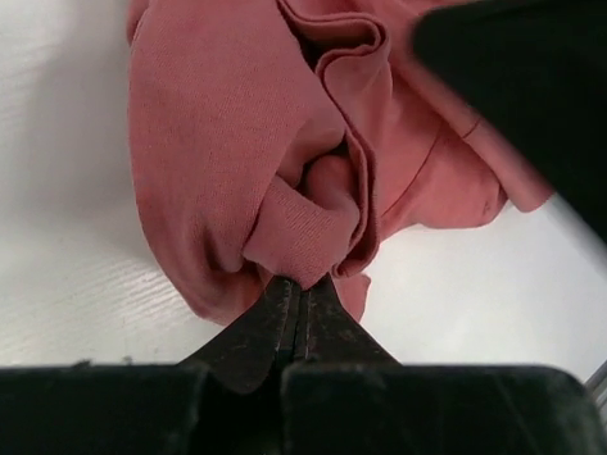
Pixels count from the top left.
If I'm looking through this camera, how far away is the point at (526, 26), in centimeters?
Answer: 10cm
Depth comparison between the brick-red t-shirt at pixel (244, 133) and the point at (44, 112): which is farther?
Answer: The point at (44, 112)
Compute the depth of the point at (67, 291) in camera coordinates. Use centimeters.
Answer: 22cm
